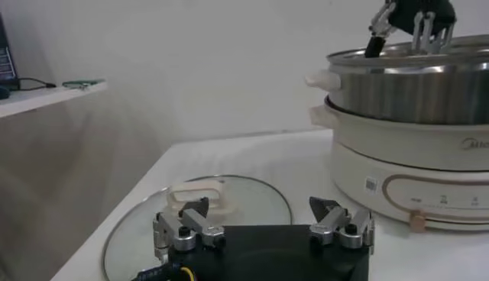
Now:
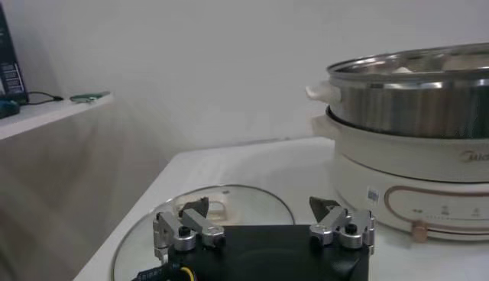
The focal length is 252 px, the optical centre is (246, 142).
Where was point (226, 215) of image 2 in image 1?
[222, 204]
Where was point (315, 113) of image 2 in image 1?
[314, 104]
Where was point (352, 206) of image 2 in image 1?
[349, 196]
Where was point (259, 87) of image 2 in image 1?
[257, 78]
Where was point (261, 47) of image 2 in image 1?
[260, 37]
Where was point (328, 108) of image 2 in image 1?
[328, 96]
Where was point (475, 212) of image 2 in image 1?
[474, 201]
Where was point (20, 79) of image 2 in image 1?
[11, 65]
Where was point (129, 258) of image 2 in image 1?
[121, 246]
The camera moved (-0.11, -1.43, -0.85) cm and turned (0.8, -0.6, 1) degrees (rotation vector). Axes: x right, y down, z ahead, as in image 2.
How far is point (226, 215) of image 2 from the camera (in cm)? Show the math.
Same point in image 1: (222, 204)
Lens distortion: small
With the camera's turn undone = (222, 204) rotated by (-0.8, 0.6, -1) degrees = (226, 208)
Disparity in y = 208 - 215 = -7 px, too small to triangulate
Estimated depth: about 38.3 cm
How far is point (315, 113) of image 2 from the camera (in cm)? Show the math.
Same point in image 1: (314, 104)
Lens distortion: small
With the camera's turn undone = (314, 104) rotated by (-0.8, 0.6, -1) degrees = (316, 106)
Disparity in y = 106 - 113 = -7 px, too small to triangulate
Estimated depth: about 71.1 cm
